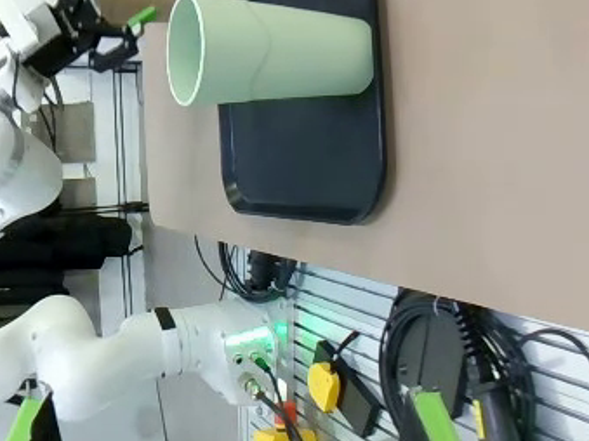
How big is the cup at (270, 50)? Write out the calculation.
Actual size ~ 17.0 cm
Edges: (167, 50), (372, 50)
Apparent size = 372 - 167 = 205 px
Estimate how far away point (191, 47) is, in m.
0.503
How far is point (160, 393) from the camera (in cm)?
453.7
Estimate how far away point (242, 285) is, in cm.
105.4
